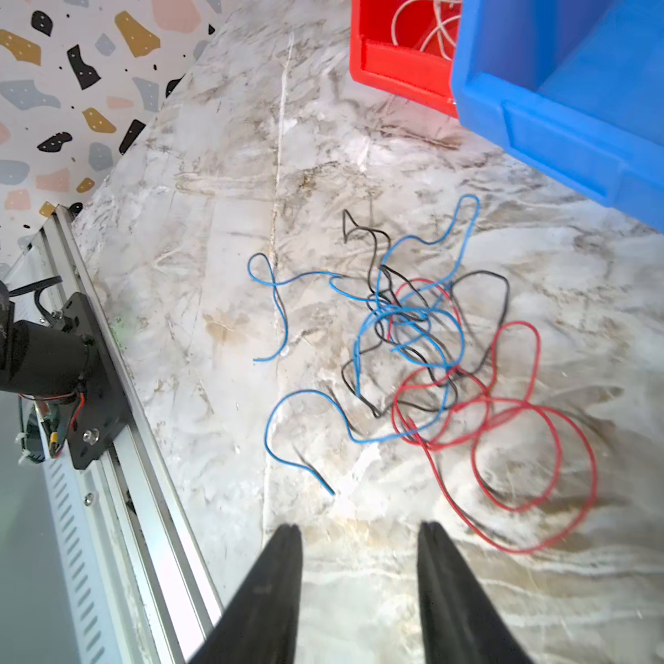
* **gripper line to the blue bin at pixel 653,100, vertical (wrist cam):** 103 millimetres up
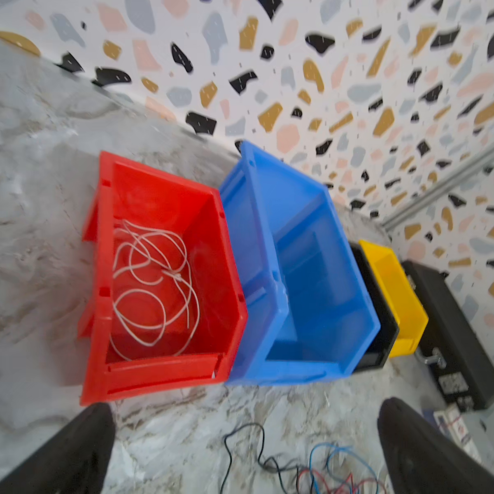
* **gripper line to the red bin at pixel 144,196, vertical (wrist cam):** 13 millimetres up
